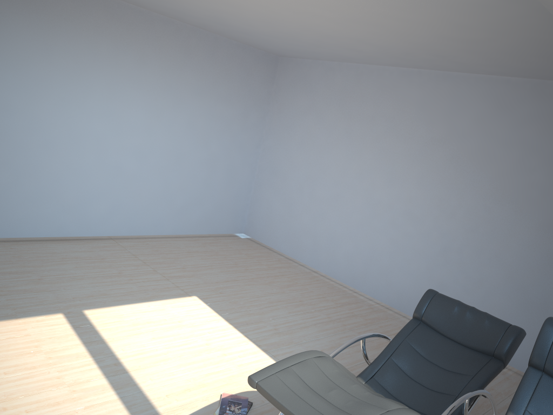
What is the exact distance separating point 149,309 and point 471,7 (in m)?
3.64

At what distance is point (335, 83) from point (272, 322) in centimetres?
354

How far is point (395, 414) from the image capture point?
92.9 inches

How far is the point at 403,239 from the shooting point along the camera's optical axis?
589 centimetres

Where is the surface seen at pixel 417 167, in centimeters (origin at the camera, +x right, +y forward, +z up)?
(170, 578, 48)

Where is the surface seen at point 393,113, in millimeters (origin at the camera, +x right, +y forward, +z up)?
(1471, 6024, 1179)

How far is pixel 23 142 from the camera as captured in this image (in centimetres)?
530

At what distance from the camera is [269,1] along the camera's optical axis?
406 centimetres

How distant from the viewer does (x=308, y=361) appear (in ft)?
8.90

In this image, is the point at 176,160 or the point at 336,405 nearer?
the point at 336,405

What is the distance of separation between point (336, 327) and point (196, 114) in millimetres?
3524

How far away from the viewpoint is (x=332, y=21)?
14.0 feet

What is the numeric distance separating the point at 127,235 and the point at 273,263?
2051mm

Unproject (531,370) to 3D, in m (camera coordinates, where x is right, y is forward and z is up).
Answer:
(1.39, 2.61, -0.89)

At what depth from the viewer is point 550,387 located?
2.53 m

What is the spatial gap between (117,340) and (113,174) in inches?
111

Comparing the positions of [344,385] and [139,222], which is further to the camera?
[139,222]

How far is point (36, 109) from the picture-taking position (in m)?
5.30

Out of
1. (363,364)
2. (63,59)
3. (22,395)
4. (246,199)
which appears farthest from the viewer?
(246,199)

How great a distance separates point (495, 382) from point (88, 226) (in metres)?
4.95

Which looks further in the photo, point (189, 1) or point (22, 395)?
point (189, 1)

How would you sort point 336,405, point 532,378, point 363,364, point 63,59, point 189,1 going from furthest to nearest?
point 63,59 → point 189,1 → point 363,364 → point 532,378 → point 336,405

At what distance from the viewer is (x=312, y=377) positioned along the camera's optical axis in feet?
8.46
